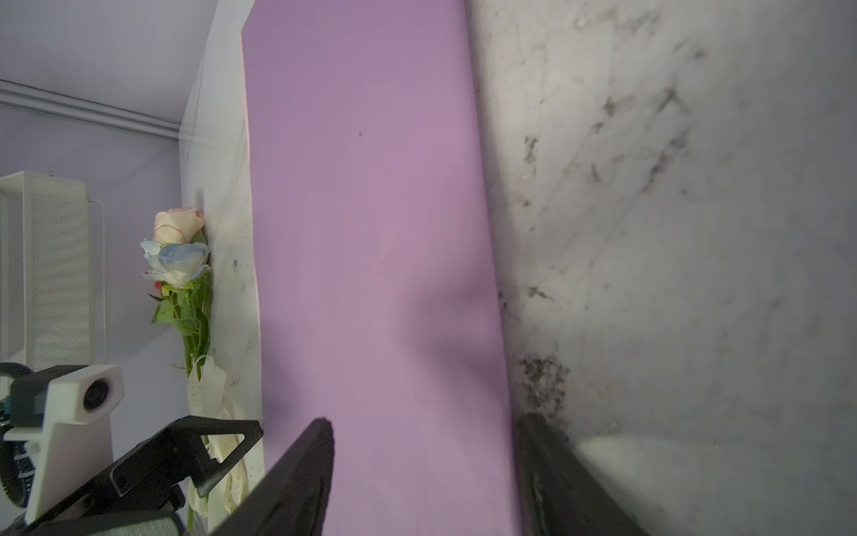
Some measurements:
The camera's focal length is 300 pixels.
The sideways and vertical offset from the gripper's axis to the flat lilac paper sheet at <371, 209> is 22 millimetres to the left and 44 millimetres up.
For the fingertips to be even with the flat lilac paper sheet at <371, 209>, the arm must advance 73 millimetres.
